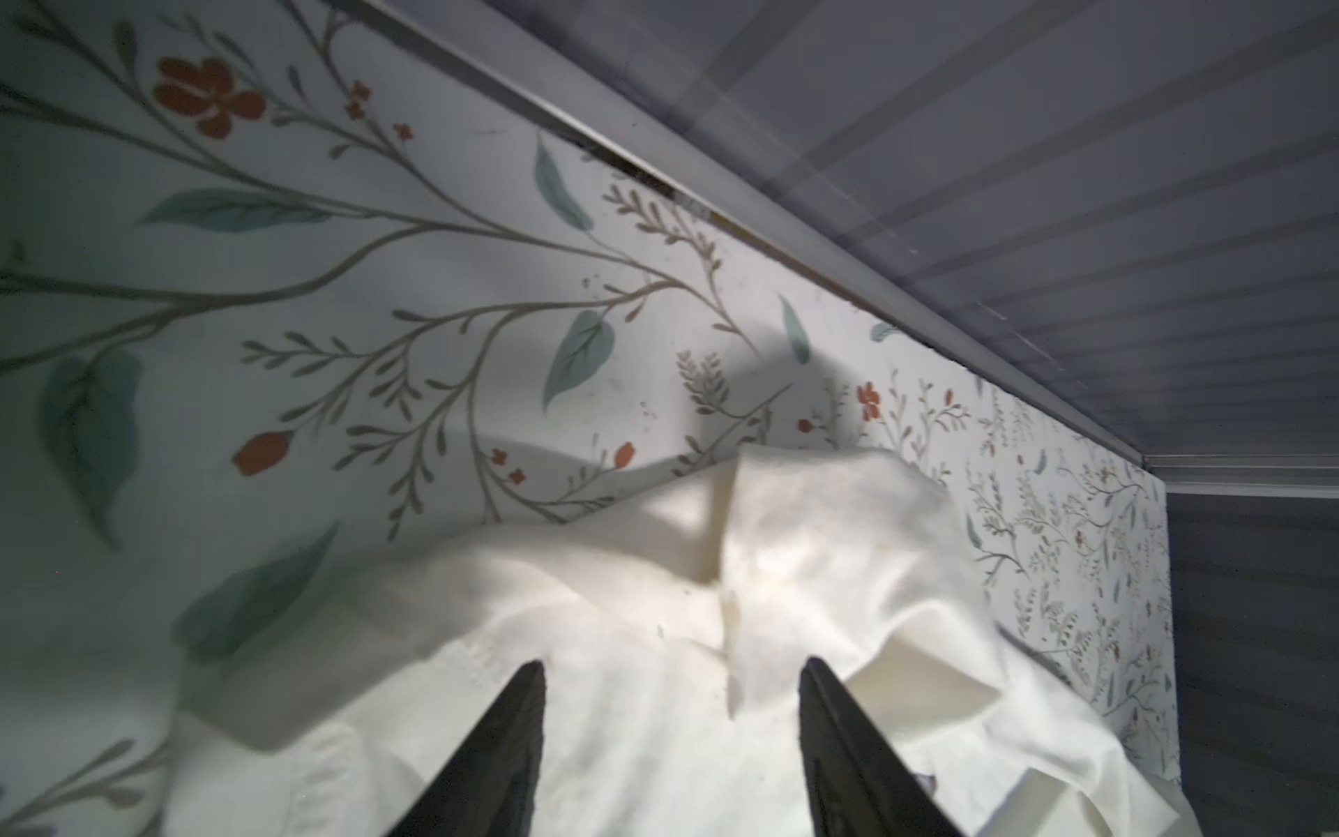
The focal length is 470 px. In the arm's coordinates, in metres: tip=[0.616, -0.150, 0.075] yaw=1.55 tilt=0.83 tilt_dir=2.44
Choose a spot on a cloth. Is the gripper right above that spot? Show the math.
Cloth: at (671, 602)
Where the gripper would land: (575, 637)
Gap right in the picture ≈ 0.028 m
Gap up in the picture ≈ 0.007 m
Picture right, in the arm's axes = (cos(yaw), sin(yaw)) = (cos(1.55), sin(1.55)) = (0.021, 1.000)
Picture up, in the arm's axes = (-sin(yaw), cos(yaw)) = (-1.000, 0.021)
Move = gap right × picture right + gap up × picture up = 0.028 × (0.021, 1.000) + 0.007 × (-1.000, 0.021) = (-0.006, 0.028) m
Goal = tip + move = (0.616, -0.150) + (-0.006, 0.028) = (0.610, -0.122) m
Length of the move = √((-0.006)² + 0.028²) = 0.029 m
Lined up (within 0.02 m)? 0.029 ≥ 0.02, so no
